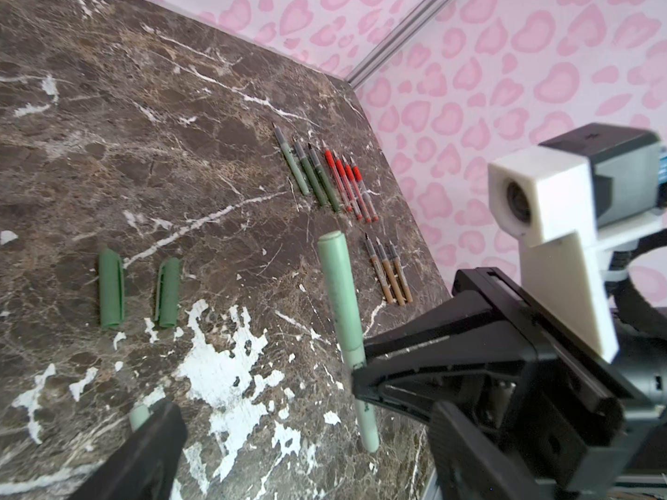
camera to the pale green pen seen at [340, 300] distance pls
About 0.156 meters.
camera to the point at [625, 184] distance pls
About 0.124 meters.
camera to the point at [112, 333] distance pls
About 0.230 meters.
